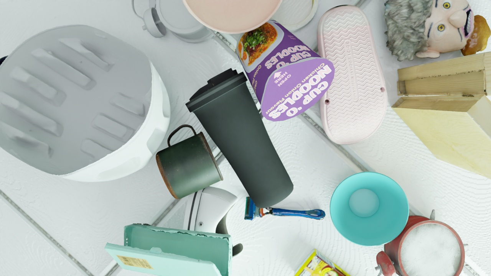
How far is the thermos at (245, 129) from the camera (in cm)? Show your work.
Opposite edges: (208, 80), (289, 194)
True size across the view ≈ 22.9 cm
Size in the image = √((289 - 208)² + (194 - 80)²) = 140 px
Focal length ≈ 350 px
Depth = focal length × true size / size in the image = 350 × 22.9 / 140 = 57.2 cm
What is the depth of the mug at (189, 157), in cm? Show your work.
Opposite edges: (175, 129), (201, 189)
True size across the view ≈ 10.4 cm
Size in the image = √((201 - 175)² + (189 - 129)²) = 65 px
Depth = focal length × true size / size in the image = 350 × 10.4 / 65 = 56.0 cm
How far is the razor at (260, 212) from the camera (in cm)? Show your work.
Opposite edges: (244, 211), (324, 211)
True size across the view ≈ 14.0 cm
Size in the image = 324 - 244 = 80 px
Depth = focal length × true size / size in the image = 350 × 14.0 / 80 = 61.2 cm
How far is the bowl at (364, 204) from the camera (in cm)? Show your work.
Opposite edges: (329, 208), (408, 208)
True size across the view ≈ 13.1 cm
Size in the image = 408 - 329 = 79 px
Depth = focal length × true size / size in the image = 350 × 13.1 / 79 = 58.0 cm
